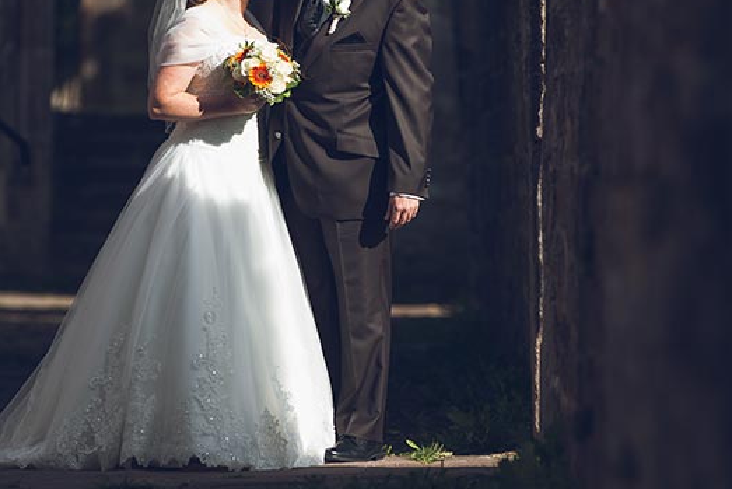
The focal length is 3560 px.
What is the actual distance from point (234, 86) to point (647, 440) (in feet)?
18.0

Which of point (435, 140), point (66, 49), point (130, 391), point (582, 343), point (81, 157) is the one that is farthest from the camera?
point (66, 49)

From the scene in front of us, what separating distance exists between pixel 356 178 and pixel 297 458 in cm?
103

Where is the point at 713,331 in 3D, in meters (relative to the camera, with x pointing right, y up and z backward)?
(0.55, -0.14, -5.60)

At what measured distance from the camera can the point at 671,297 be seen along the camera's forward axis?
20.3 feet

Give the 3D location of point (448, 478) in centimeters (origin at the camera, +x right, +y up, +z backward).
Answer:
(25, -70, -1061)

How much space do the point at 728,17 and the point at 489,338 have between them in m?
13.2

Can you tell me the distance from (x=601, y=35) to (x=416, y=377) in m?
8.53

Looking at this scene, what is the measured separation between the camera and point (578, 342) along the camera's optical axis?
918 cm

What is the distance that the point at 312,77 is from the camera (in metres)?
12.4

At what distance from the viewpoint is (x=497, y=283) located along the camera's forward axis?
18.5 meters

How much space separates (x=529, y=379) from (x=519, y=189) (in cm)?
161

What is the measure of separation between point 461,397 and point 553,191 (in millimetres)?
4042

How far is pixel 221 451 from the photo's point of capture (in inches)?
463

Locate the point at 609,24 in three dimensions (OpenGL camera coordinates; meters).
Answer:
(0.55, 0.50, -8.09)

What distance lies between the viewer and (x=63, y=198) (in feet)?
111

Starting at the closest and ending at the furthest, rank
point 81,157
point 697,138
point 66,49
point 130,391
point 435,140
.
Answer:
point 697,138, point 130,391, point 435,140, point 81,157, point 66,49

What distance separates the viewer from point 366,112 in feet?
40.5

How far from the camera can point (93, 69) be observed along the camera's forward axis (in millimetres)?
56415

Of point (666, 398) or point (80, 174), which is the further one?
point (80, 174)

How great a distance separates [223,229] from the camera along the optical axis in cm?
1211

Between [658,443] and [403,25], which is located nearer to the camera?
[658,443]

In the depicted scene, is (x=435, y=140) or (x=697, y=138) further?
(x=435, y=140)
